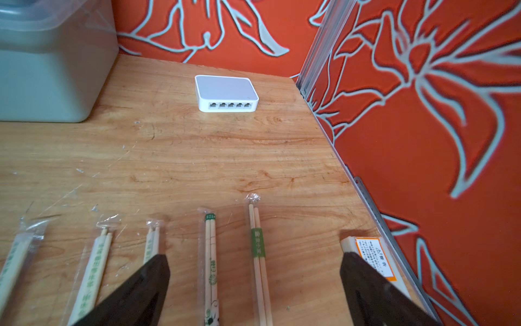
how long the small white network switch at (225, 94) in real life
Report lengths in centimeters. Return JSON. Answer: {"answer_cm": 11}
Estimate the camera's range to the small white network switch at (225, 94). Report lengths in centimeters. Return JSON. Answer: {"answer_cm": 31}
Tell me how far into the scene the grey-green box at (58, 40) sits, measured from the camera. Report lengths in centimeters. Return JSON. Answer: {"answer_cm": 17}
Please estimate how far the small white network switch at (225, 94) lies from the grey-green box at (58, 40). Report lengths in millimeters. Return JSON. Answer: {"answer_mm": 194}
